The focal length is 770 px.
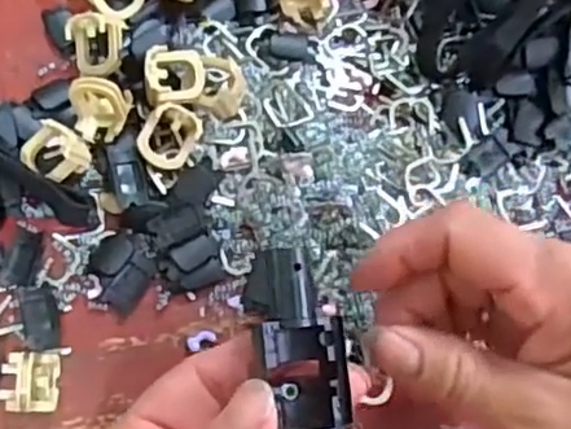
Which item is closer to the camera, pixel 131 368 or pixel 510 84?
pixel 131 368

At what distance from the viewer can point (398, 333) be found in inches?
9.47

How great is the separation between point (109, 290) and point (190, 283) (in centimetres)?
3.2

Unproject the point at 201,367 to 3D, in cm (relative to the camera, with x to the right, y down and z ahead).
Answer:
(-2.6, 4.7, 23.7)

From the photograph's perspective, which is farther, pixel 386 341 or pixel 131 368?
pixel 131 368

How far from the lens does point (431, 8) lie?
0.340 metres

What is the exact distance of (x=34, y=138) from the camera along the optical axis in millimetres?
298

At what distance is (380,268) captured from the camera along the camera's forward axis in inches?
9.57

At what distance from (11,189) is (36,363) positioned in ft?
0.225

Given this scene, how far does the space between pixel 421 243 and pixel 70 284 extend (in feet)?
0.445

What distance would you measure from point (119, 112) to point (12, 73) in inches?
2.12

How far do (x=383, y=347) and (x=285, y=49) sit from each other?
145mm

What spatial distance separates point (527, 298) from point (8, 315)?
7.11 inches

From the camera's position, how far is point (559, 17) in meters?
0.342

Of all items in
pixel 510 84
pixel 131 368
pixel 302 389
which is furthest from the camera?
pixel 510 84

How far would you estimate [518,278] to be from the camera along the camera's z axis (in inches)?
8.82

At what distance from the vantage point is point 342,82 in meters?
0.336

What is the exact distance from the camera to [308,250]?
1.017ft

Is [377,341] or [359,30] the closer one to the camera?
[377,341]

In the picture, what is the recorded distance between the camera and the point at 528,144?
0.344 metres

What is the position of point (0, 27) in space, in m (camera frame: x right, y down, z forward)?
(-0.122, -0.080, 0.316)

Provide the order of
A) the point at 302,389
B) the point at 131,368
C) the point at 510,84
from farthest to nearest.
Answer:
the point at 510,84
the point at 131,368
the point at 302,389

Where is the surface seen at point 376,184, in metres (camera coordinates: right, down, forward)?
(0.035, -0.012, 0.314)
